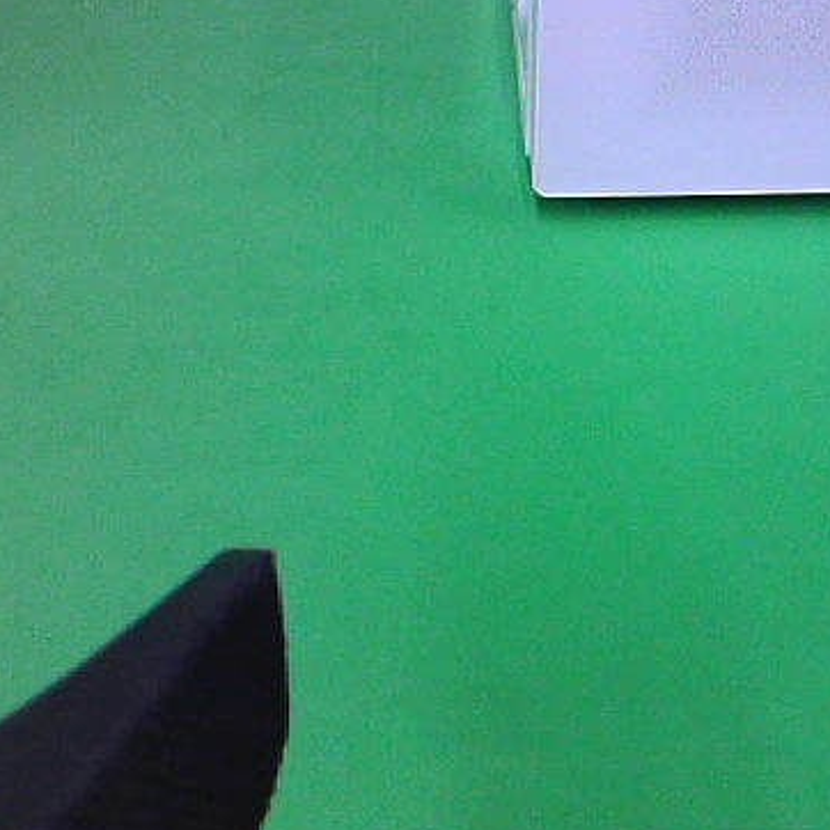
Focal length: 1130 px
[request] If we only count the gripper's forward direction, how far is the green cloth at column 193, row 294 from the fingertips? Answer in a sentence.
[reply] Along the tool axis, the green cloth at column 193, row 294 sits beyond the tool tip by 37.7 centimetres.
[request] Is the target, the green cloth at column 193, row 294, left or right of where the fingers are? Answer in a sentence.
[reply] Relative to the end effector, the green cloth at column 193, row 294 falls on the left.
